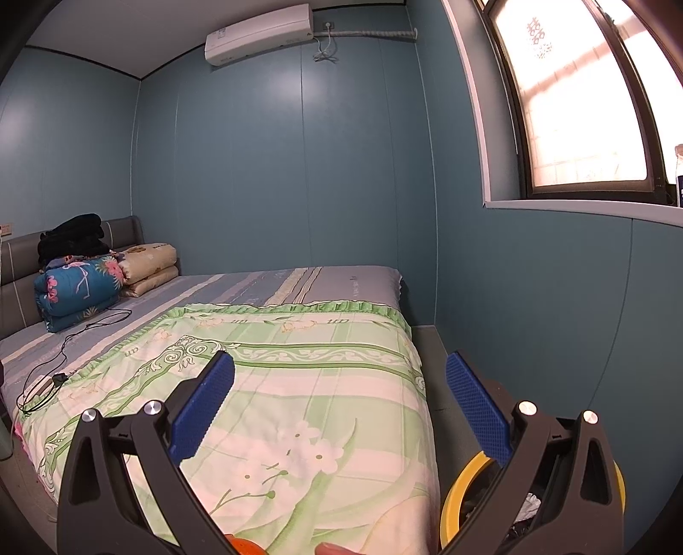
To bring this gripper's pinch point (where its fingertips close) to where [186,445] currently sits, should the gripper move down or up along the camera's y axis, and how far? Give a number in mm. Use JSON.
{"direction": "down", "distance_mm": 21}

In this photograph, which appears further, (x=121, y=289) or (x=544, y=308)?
(x=121, y=289)

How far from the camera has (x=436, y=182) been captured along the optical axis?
156.7 centimetres

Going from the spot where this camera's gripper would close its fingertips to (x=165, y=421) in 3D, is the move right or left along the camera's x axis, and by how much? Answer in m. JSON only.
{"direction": "left", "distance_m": 0.059}

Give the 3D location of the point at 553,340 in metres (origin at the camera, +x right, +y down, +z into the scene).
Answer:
(0.486, 0.143, 0.443)

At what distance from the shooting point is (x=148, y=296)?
1435 millimetres

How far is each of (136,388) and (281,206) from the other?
4.980 ft

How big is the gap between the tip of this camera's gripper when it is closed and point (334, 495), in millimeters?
268

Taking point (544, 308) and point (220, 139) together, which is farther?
point (220, 139)

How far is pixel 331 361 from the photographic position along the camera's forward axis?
1.883 feet

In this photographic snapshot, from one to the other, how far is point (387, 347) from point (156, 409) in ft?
1.994

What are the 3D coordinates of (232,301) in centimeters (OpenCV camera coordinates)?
(-54.4, 11.7, 123.2)

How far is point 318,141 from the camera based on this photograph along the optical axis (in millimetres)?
1622

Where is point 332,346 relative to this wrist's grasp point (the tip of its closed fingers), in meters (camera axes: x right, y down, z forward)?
(-0.022, 0.133, 0.508)

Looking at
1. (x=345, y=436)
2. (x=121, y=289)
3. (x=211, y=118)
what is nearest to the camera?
(x=345, y=436)

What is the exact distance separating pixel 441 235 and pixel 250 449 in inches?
61.77

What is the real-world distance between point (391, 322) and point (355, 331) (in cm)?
14.7

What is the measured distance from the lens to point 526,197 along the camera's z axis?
76.5cm

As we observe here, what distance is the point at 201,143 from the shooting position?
5.625 ft

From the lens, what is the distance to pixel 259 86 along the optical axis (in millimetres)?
1552

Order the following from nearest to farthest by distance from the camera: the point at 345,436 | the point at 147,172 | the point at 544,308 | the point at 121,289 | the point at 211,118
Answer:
the point at 345,436
the point at 544,308
the point at 121,289
the point at 211,118
the point at 147,172

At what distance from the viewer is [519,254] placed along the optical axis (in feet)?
2.043

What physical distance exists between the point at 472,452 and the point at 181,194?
2.546m

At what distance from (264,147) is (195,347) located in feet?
4.970

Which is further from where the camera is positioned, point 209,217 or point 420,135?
point 209,217

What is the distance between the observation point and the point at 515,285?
656mm

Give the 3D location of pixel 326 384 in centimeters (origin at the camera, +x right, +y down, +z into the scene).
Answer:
(-2.9, 21.3, 49.3)
